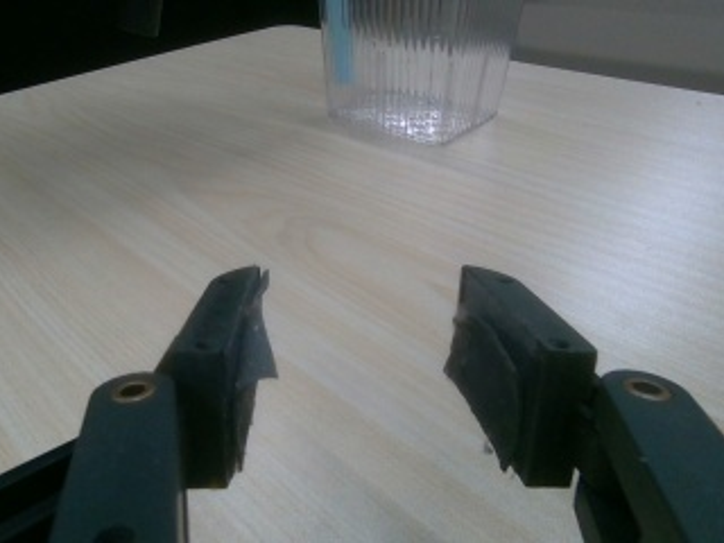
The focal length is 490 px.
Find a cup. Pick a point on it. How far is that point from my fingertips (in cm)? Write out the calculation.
Where the fingertips would meet: pixel (354, 300), depth ≈ 11.2 cm
Cup: pixel (415, 50), depth ≈ 28.9 cm
Ahead = object depth − fingertip depth = 28.9 − 11.2 = 17.7 cm
Right of the fingertips ≈ 5.0 cm
Down from the fingertips ≈ -13.6 cm
Distance = √(ahead² + right² + down²) = √(17.7² + 5.0² + (-13.6)²) = 22.9 cm
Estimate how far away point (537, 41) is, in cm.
155.9
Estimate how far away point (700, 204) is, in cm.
25.1
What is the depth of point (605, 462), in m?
0.066
